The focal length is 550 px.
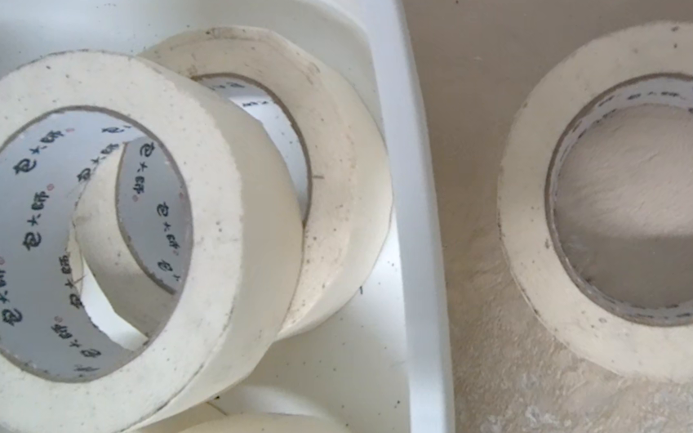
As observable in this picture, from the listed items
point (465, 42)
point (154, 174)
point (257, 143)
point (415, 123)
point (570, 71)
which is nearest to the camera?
point (415, 123)

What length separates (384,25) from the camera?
0.149 metres

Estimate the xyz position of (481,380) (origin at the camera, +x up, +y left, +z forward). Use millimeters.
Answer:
(-64, -56, 224)

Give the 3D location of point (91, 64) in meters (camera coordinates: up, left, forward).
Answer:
(0.046, 0.077, 0.206)

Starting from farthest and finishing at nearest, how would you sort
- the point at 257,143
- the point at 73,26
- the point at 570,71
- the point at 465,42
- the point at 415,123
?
the point at 73,26, the point at 465,42, the point at 257,143, the point at 570,71, the point at 415,123

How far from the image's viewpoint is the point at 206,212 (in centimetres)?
18.7

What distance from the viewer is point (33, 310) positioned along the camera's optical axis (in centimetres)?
23.1

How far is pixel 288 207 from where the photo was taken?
0.672 ft

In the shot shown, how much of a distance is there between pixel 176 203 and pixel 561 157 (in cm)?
17.2

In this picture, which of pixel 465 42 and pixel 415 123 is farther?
pixel 465 42

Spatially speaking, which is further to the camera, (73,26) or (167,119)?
(73,26)

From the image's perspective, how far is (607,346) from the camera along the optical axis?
0.562ft

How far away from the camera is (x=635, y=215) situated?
0.201m

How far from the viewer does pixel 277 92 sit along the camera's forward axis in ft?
0.729

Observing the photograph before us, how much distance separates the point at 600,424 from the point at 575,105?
0.391 feet

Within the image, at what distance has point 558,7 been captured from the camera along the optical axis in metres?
0.216

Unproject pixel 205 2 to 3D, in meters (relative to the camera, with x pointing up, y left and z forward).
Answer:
(0.088, 0.058, 0.267)

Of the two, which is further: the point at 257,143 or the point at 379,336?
the point at 379,336

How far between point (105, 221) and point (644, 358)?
8.17 inches

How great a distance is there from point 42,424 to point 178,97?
0.103m

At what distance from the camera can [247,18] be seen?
264mm

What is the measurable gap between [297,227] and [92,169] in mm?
90

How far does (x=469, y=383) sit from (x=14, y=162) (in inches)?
6.99
